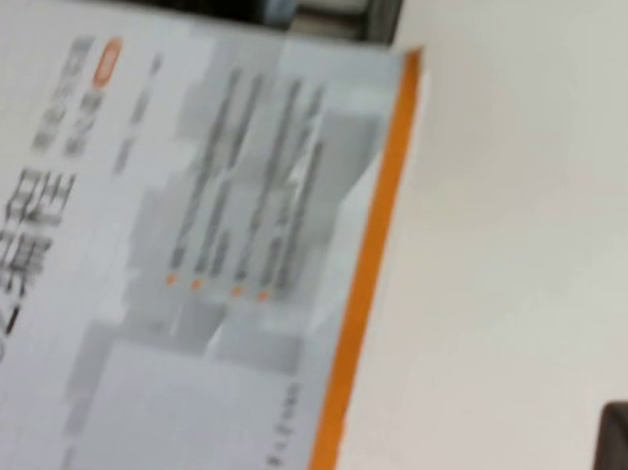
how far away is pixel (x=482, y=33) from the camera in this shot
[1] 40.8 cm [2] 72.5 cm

1

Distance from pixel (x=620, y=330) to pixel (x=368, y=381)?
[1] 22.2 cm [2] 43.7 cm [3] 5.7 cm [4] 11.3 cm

4

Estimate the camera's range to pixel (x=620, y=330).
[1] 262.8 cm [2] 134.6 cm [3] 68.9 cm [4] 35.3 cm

4

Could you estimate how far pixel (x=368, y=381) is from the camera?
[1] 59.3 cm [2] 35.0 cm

2

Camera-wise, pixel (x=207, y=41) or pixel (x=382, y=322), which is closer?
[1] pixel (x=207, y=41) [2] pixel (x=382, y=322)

1

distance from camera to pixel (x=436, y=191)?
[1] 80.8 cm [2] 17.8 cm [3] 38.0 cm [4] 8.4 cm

3

